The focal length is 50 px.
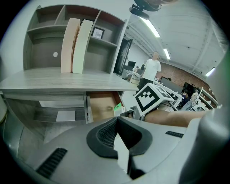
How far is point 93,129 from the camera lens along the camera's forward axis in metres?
0.06

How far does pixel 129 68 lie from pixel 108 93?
2922 millimetres

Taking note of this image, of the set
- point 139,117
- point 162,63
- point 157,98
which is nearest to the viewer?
point 157,98

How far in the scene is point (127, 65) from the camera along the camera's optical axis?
9.986ft

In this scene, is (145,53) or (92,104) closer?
(92,104)

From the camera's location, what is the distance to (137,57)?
328.6 cm

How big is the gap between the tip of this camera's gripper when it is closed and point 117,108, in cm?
17.5

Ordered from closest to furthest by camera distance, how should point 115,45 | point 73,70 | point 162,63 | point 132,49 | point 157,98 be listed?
point 157,98 → point 73,70 → point 115,45 → point 132,49 → point 162,63

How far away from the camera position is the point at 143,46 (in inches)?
109.95

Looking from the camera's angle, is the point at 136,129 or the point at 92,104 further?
the point at 92,104

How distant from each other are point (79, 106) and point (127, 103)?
117.4 centimetres

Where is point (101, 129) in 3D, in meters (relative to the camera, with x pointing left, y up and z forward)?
(0.019, -0.051, 0.065)

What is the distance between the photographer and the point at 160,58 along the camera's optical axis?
3216 mm

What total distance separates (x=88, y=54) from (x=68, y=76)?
1.232ft

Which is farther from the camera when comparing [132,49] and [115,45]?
[132,49]

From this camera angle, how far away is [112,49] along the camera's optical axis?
50.0cm

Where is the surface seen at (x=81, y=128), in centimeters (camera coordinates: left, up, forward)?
(4.9, -5.2, 6.3)

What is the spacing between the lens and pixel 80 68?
29.1 cm

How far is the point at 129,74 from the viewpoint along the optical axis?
134.63 inches

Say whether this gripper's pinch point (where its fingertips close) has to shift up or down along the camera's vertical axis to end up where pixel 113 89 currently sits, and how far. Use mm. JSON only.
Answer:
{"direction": "up", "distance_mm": 64}

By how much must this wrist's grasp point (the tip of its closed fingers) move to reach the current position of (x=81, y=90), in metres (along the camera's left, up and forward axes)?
(0.127, 0.058, 0.064)

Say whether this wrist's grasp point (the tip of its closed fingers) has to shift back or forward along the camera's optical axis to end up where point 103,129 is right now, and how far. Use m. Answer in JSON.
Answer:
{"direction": "back", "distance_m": 0.042}

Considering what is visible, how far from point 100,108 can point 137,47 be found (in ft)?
14.06

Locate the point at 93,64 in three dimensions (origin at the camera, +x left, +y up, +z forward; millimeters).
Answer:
(235, 298, 523)

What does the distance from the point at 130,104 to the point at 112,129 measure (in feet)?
4.82

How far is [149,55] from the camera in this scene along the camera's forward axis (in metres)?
3.42

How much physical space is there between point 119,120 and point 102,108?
9.39 inches
